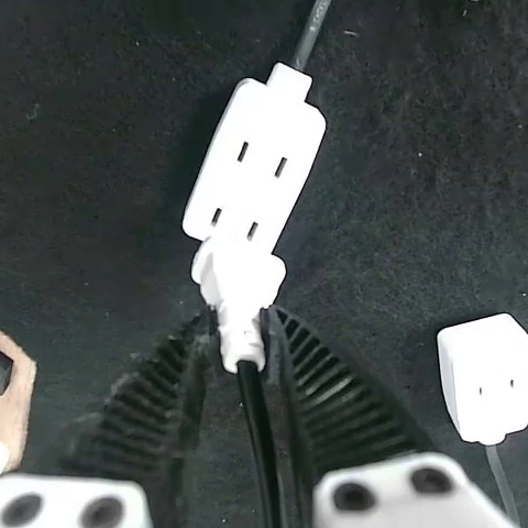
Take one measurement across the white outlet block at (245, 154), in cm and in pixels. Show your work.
Real size: about 3.0 cm
Endpoints: (212, 141), (306, 178)
Size in the image = sqrt((306 - 212)^2 + (178 - 141)^2) = 101 px
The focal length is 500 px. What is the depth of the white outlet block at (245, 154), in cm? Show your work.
Depth = focal length * real size / size in the image = 500 * 3.0 / 101 = 14.9 cm
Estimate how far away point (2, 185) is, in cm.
16.1
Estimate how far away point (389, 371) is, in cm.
20.5
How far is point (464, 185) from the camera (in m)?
0.172
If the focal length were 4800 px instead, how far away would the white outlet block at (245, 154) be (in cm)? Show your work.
Depth = focal length * real size / size in the image = 4800 * 3.0 / 101 = 142.6 cm
